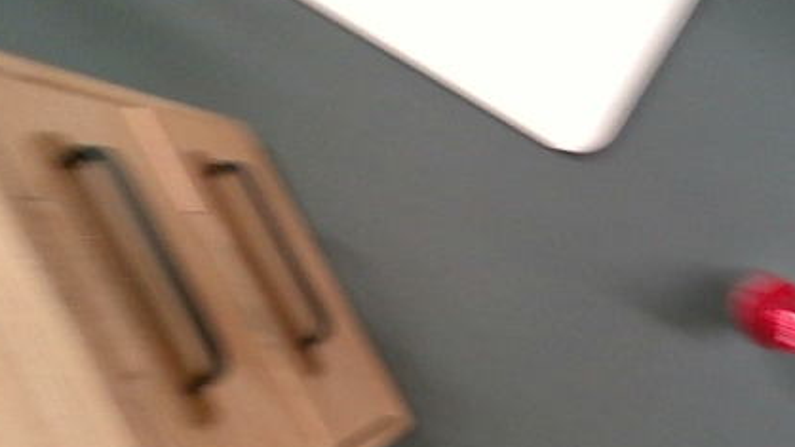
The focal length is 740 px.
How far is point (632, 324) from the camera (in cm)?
65.3
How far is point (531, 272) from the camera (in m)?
0.668
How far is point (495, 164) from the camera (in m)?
0.665
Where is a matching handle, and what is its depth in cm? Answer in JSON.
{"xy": [130, 223], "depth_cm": 44.9}
